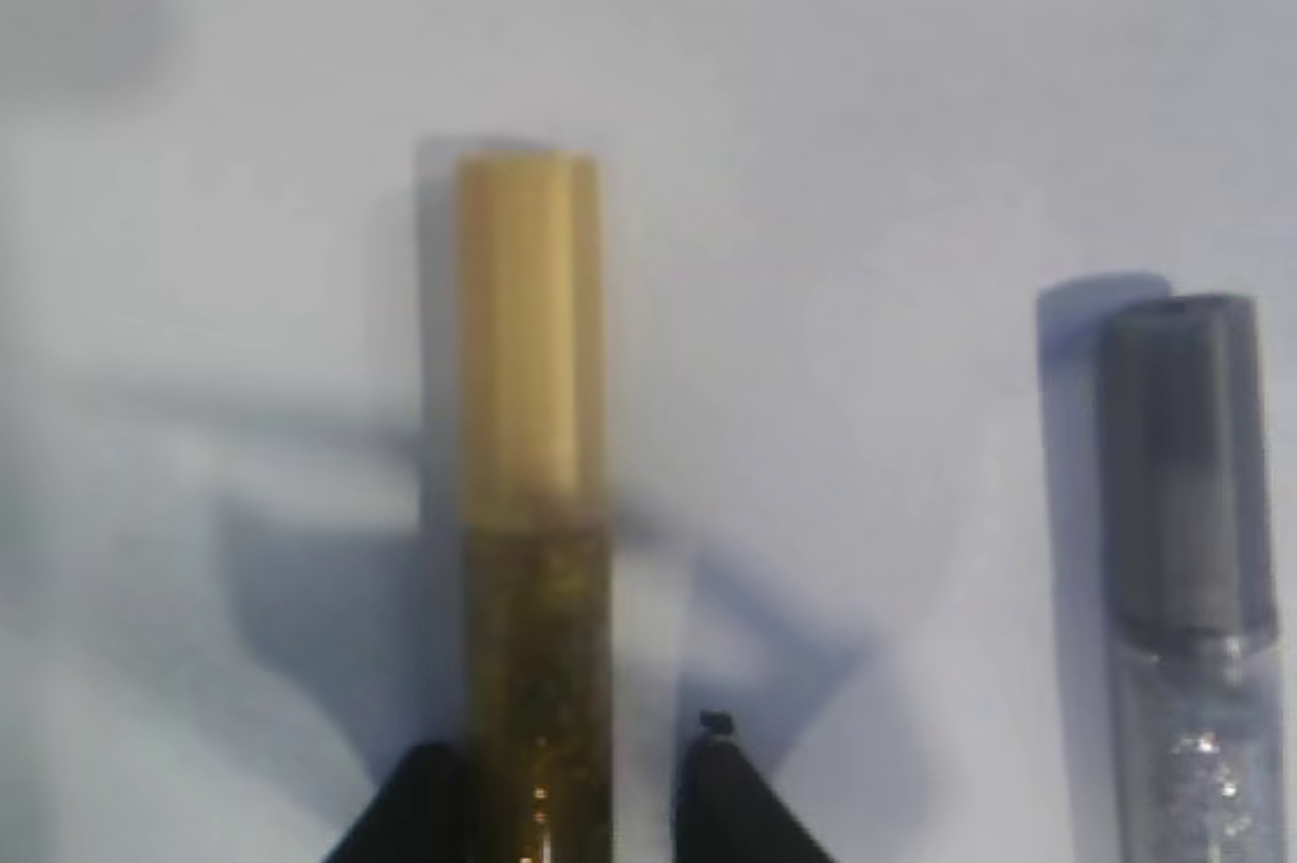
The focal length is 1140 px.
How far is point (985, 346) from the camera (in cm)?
11.0
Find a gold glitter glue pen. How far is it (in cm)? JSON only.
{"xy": [528, 208], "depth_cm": 9.5}
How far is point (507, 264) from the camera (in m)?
0.096
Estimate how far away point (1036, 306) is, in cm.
10.9
